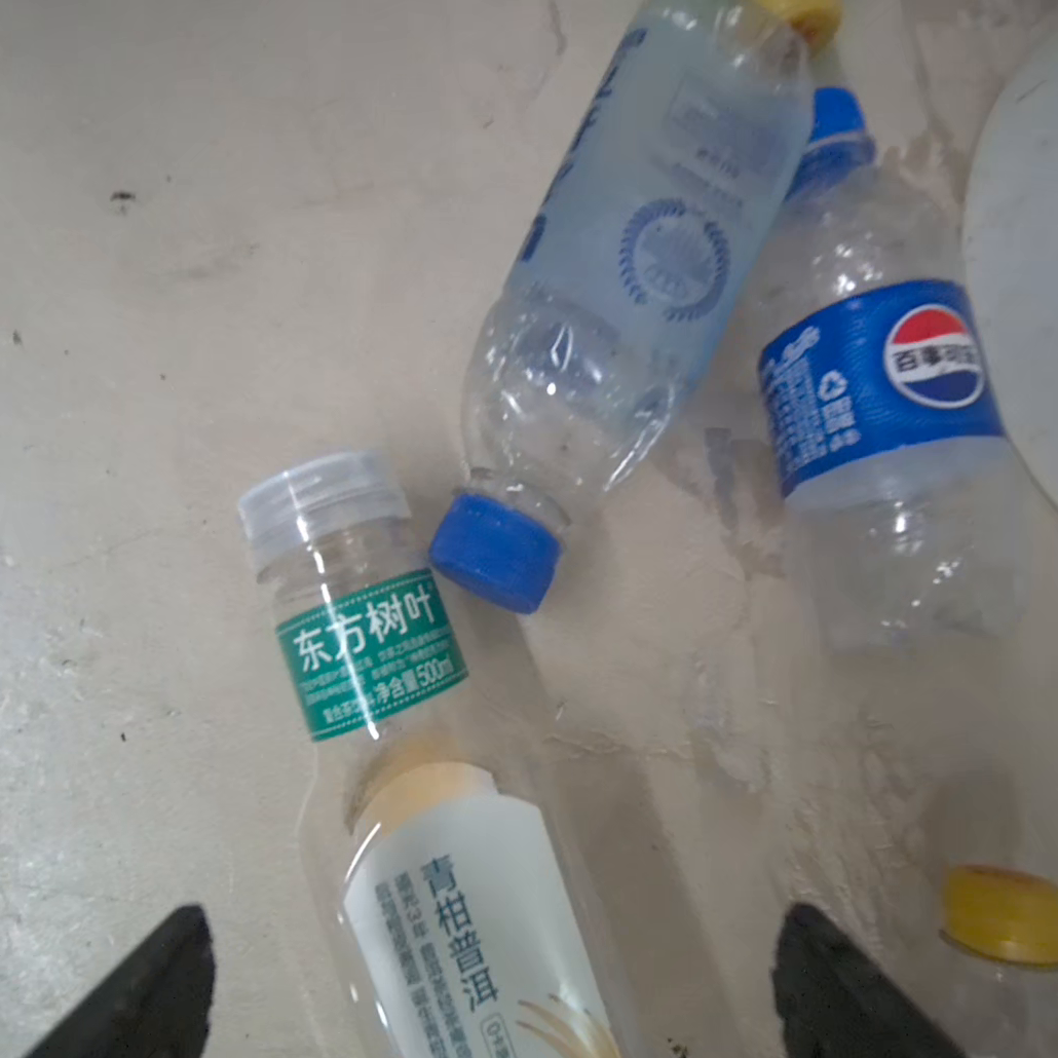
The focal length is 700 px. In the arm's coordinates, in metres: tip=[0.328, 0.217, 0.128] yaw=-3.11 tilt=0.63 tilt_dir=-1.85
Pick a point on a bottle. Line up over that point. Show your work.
Bottle: pixel (604, 327)
Spot straight below the gripper: (434, 870)
Offset right in the image ≈ 0.040 m
Offset up in the image ≈ 0.113 m
Image right, in the arm's axes = (cos(yaw), sin(yaw)) = (cos(-3.11), sin(-3.11)) = (-1.000, -0.032)
Image up, in the arm's axes = (-sin(yaw), cos(yaw)) = (0.032, -1.000)
Move = offset right × image right + offset up × image up = 0.040 × (-1.000, -0.032) + 0.113 × (0.032, -1.000) = (-0.036, -0.114) m
New position = tip + move = (0.328, 0.217) + (-0.036, -0.114) = (0.292, 0.103) m
Length of the move = √((-0.036)² + (-0.114)²) = 0.120 m
Lined up before the move (within 0.02 m)? 0.120 ≥ 0.02, so no
